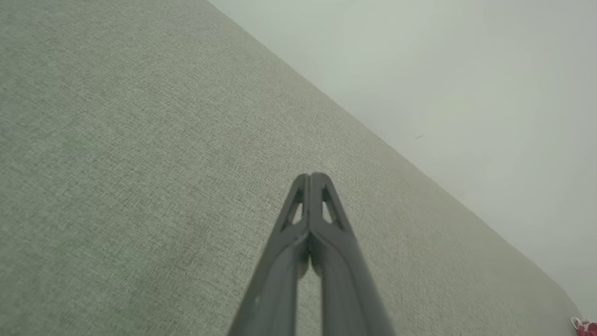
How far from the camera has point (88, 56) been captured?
216 mm

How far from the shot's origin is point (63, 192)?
15.3 cm

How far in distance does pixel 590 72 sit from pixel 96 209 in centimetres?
73.3

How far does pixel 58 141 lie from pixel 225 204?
0.318 feet

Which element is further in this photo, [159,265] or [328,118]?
[328,118]

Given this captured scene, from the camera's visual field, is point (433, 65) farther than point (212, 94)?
Yes

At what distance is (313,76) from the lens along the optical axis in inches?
23.65

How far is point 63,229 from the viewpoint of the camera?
144 mm

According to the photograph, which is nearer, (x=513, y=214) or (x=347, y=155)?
(x=347, y=155)

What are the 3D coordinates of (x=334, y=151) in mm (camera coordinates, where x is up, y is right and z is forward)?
(18, 39, 331)

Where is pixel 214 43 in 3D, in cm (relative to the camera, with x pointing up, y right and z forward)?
(13.2, -8.8, 33.3)

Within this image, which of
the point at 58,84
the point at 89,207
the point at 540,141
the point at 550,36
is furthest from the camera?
the point at 540,141

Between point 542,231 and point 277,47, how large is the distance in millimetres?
731

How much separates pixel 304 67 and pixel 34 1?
0.43m

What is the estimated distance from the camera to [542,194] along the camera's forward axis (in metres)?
0.65

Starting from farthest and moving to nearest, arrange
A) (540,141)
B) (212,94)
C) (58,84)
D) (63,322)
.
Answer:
(540,141) > (212,94) > (58,84) > (63,322)

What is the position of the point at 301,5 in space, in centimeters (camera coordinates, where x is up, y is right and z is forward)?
(28.0, 0.5, 53.9)

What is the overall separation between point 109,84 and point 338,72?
1.467 feet

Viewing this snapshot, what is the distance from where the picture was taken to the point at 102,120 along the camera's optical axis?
7.47 inches

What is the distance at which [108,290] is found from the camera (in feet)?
0.47

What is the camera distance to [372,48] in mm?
558

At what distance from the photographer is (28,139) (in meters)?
0.16

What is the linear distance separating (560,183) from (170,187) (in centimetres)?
77.4
